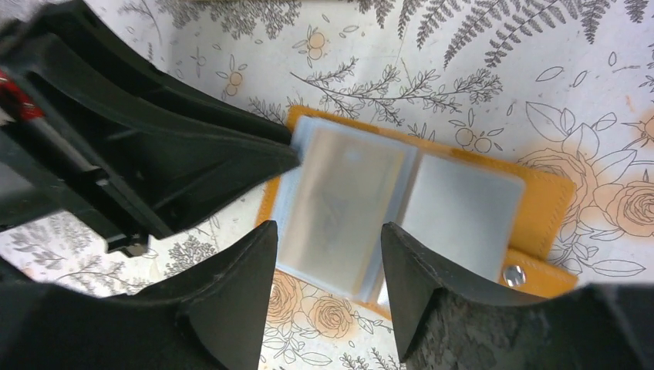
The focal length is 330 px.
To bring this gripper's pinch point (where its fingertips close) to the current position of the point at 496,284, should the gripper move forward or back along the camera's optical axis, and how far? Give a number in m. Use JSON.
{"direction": "back", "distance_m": 0.070}

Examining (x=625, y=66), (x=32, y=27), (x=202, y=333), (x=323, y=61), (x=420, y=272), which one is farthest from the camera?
(x=323, y=61)

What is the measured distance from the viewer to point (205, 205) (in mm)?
182

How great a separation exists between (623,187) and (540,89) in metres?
0.061

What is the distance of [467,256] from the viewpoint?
175 millimetres

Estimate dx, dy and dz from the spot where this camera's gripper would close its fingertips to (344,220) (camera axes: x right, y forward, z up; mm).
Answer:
(9, 50, -1)

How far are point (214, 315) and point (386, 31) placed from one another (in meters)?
0.177

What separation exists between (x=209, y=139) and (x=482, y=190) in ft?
0.460

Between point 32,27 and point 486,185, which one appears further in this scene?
point 486,185

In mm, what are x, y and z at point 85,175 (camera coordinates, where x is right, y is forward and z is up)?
(-107, 144, 6)

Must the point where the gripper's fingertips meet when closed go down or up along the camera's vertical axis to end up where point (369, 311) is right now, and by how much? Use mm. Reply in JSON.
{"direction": "down", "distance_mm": 56}

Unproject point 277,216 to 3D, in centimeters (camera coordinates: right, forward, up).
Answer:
(-3.4, 21.3, -1.7)

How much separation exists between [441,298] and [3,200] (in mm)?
180

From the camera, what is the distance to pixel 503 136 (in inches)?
6.82

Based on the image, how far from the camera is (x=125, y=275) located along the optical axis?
263 millimetres

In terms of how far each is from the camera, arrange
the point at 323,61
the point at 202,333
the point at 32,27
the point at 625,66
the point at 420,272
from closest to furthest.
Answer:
the point at 202,333
the point at 420,272
the point at 32,27
the point at 625,66
the point at 323,61

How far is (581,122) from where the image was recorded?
162 mm

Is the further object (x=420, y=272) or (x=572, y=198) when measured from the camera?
(x=572, y=198)

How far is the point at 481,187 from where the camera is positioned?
17.4cm

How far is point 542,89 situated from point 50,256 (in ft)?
1.282

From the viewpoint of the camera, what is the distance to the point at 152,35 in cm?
24.5

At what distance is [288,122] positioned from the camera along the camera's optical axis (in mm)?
212

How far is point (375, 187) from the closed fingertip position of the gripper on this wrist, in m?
0.051

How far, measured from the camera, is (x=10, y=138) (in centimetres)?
11.7

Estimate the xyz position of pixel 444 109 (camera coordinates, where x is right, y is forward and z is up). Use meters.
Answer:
(0.063, 0.182, 0.043)

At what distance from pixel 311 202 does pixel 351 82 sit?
75mm

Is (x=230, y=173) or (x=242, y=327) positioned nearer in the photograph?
(x=242, y=327)
